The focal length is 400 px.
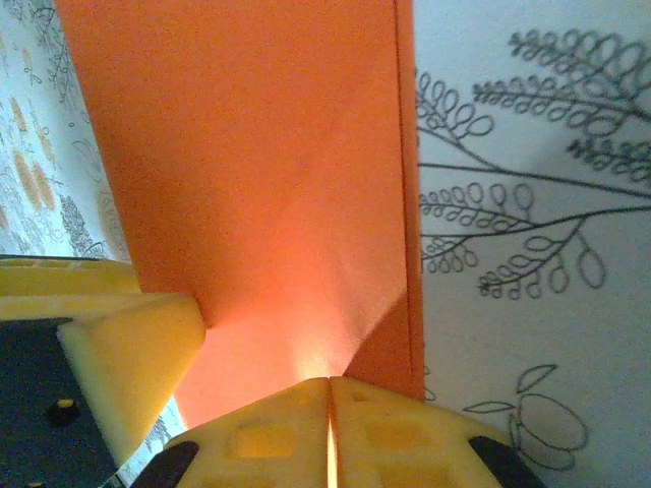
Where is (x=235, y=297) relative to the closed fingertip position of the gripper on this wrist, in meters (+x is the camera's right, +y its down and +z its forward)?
(-0.026, -0.021, 0.013)

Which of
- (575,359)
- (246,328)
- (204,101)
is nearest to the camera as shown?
(575,359)

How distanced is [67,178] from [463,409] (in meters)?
0.201

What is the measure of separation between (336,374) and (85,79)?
4.57 inches

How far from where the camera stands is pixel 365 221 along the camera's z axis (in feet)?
0.225

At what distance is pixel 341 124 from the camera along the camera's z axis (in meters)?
0.065

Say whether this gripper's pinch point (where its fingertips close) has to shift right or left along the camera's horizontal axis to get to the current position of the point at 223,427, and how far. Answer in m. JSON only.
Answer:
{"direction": "left", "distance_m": 0.019}

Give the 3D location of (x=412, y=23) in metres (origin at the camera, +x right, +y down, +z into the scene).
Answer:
(0.011, -0.030, 0.053)

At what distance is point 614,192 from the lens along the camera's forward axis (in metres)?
0.044

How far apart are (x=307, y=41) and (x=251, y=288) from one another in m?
0.058

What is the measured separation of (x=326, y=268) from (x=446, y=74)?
0.137 ft

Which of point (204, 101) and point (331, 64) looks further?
point (204, 101)

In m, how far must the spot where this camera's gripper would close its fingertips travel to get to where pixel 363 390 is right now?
0.015

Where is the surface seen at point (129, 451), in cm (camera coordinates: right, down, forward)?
(-4.4, 4.6, 8.8)

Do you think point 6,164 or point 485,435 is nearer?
point 485,435

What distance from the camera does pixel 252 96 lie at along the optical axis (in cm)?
7.7

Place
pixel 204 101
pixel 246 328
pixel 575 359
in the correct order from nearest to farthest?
1. pixel 575 359
2. pixel 204 101
3. pixel 246 328

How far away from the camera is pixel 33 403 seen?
78 millimetres

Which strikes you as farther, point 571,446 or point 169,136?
point 169,136

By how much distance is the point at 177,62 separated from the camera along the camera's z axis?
0.089 metres

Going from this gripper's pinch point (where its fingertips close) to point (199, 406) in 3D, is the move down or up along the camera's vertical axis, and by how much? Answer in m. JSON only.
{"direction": "down", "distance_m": 0.025}

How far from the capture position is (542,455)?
0.061 metres

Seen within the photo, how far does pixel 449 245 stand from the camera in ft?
0.197

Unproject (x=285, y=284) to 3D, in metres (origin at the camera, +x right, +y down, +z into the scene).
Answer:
(-0.010, 0.009, 0.090)

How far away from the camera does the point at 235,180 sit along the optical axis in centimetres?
8.9

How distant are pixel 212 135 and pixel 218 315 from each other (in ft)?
0.173

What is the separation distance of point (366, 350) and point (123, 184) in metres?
0.095
